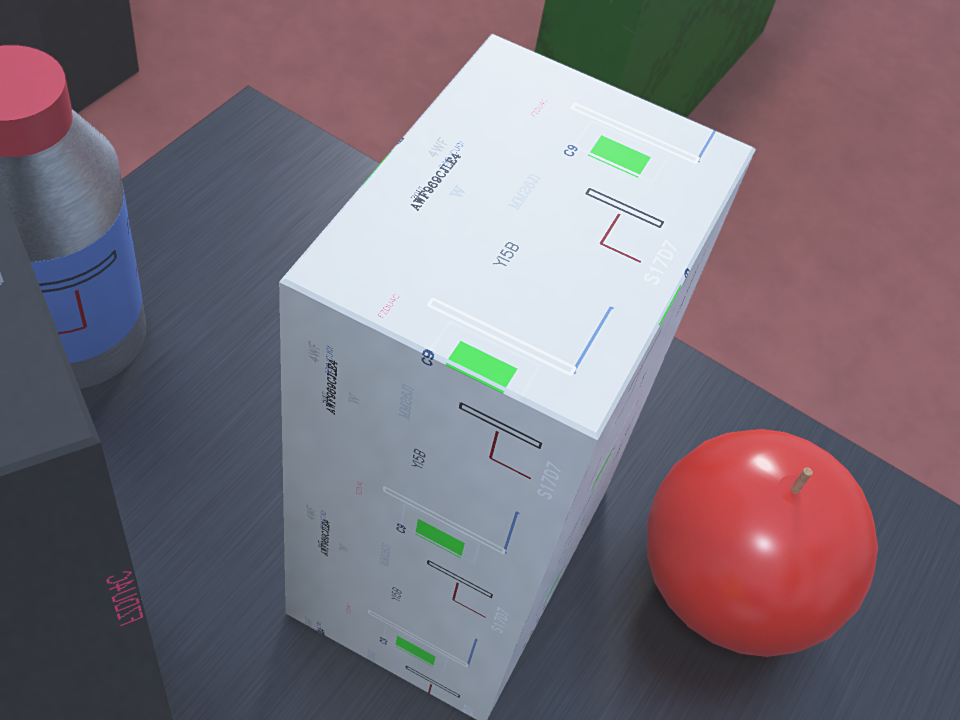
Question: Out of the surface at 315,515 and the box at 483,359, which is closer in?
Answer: the box at 483,359

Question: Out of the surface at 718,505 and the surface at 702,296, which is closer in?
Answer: the surface at 718,505

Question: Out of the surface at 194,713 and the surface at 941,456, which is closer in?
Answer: the surface at 194,713

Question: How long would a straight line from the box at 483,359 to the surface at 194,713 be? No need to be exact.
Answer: around 7 inches

